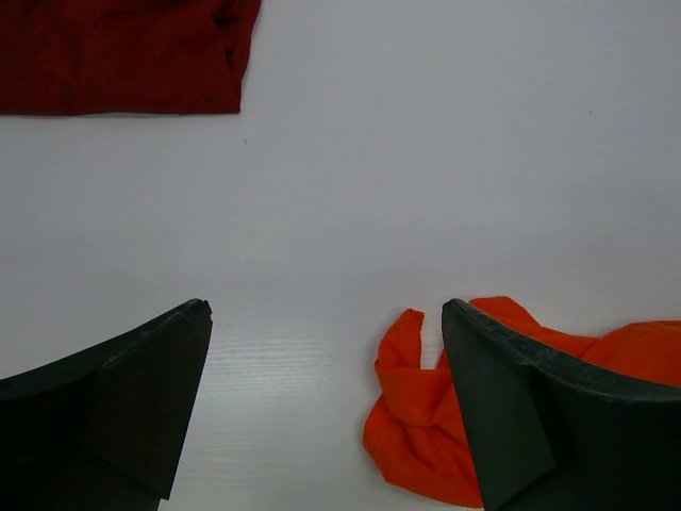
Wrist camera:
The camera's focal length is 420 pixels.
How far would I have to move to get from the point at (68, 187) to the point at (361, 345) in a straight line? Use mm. 299
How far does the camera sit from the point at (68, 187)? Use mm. 375
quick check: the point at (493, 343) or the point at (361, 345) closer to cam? point at (493, 343)
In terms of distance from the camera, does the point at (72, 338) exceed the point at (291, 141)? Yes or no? no
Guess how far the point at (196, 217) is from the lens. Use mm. 373
